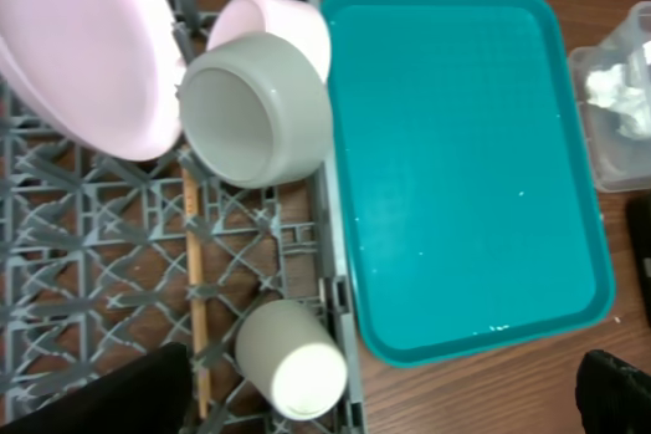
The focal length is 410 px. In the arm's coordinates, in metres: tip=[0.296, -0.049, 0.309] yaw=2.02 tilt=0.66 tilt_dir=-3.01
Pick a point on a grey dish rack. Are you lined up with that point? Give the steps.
Grey dish rack: at (62, 284)
Where the gripper would land if lowered vertically: (312, 311)
Error right in the picture ≈ -0.209 m
Error up in the picture ≈ 0.020 m
Picture right, in the arm's axes = (cos(yaw), sin(yaw)) = (cos(2.02), sin(2.02)) = (-0.434, 0.901)
Picture up, in the arm's axes = (-sin(yaw), cos(yaw)) = (-0.901, -0.434)
Move = error right · picture right + error up · picture up = -0.209 · (-0.434, 0.901) + 0.020 · (-0.901, -0.434) = (0.073, -0.197) m
Target = tip + move = (0.296, -0.049) + (0.073, -0.197) = (0.369, -0.246) m
Length of the move = √(0.073² + (-0.197)²) = 0.210 m
Lined up (within 0.02 m)? 0.210 ≥ 0.02, so no
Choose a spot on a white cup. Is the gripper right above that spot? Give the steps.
White cup: at (290, 362)
Where the gripper would land if lowered vertically: (312, 311)
Error right in the picture ≈ -0.017 m
Error up in the picture ≈ -0.032 m
Picture right, in the arm's axes = (cos(yaw), sin(yaw)) = (cos(2.02), sin(2.02)) = (-0.434, 0.901)
Picture up, in the arm's axes = (-sin(yaw), cos(yaw)) = (-0.901, -0.434)
Move = error right · picture right + error up · picture up = -0.017 · (-0.434, 0.901) + (-0.032) · (-0.901, -0.434) = (0.036, -0.001) m
Target = tip + move = (0.296, -0.049) + (0.036, -0.001) = (0.332, -0.050) m
Length of the move = √(0.036² + (-0.001)²) = 0.036 m
Lined up (within 0.02 m)? 0.036 ≥ 0.02, so no
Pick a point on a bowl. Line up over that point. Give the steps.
Bowl: at (256, 108)
Where the gripper would land if lowered vertically: (312, 311)
Error right in the picture ≈ -0.048 m
Error up in the picture ≈ 0.135 m
Picture right, in the arm's axes = (cos(yaw), sin(yaw)) = (cos(2.02), sin(2.02)) = (-0.434, 0.901)
Picture up, in the arm's axes = (-sin(yaw), cos(yaw)) = (-0.901, -0.434)
Move = error right · picture right + error up · picture up = -0.048 · (-0.434, 0.901) + 0.135 · (-0.901, -0.434) = (-0.101, -0.102) m
Target = tip + move = (0.296, -0.049) + (-0.101, -0.102) = (0.195, -0.151) m
Length of the move = √((-0.101)² + (-0.102)²) = 0.144 m
Lined up to begin with (within 0.02 m)? 0.144 ≥ 0.02, so no
